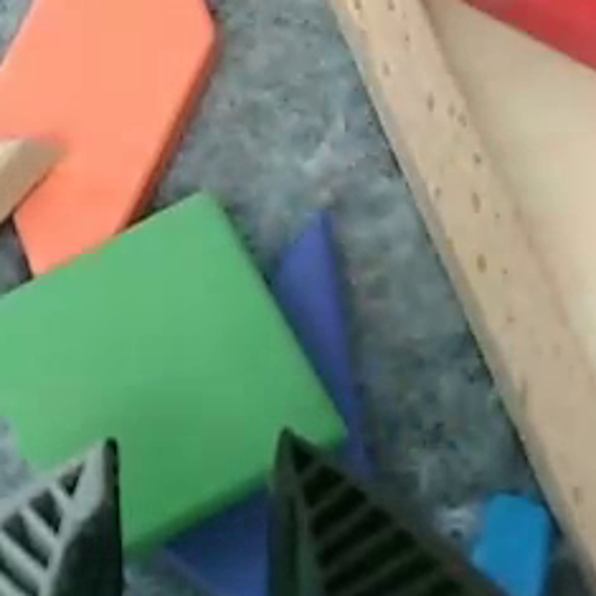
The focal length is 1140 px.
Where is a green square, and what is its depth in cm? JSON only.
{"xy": [155, 346], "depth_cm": 13.7}
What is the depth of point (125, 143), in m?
0.154
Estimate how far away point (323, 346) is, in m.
0.146
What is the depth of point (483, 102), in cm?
15.8
